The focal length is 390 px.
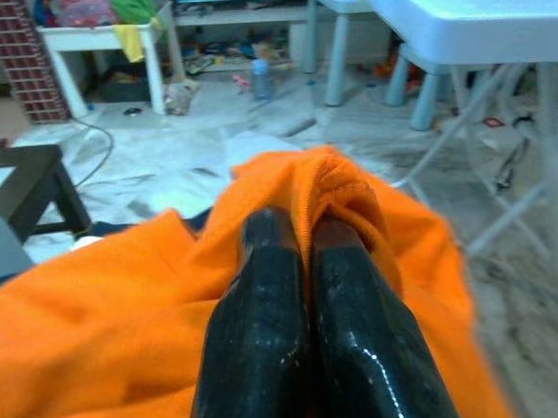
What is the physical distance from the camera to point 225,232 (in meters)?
0.10

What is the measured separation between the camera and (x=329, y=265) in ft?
0.23

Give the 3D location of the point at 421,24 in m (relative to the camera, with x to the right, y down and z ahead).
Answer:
(0.142, -0.184, 0.383)

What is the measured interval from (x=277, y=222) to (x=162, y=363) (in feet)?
0.14

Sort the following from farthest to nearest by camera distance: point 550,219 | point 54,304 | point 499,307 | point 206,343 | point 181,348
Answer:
point 499,307, point 550,219, point 54,304, point 181,348, point 206,343

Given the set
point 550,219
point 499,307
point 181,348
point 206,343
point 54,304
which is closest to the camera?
point 206,343

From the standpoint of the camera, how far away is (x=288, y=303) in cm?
6.1

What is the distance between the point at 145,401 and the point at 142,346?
1.2cm

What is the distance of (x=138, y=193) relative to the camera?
1.33 m

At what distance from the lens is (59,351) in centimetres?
9.2

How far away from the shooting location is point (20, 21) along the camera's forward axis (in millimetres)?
1490

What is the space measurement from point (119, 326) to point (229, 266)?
1.20 inches

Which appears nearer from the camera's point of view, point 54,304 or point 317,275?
point 317,275

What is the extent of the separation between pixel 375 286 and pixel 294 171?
3.9 cm

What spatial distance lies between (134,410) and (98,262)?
54 mm

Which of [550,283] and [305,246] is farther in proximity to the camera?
[550,283]

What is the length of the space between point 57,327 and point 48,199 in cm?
79.0

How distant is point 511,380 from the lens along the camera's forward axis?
0.84 metres

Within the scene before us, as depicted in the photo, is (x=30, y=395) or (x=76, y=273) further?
(x=76, y=273)

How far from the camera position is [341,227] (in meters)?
0.08

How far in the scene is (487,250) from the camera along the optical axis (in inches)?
43.59

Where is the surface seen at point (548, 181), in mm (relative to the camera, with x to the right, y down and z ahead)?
(524, -53, 752)

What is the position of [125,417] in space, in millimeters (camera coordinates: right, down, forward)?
(-33, 46, 83)
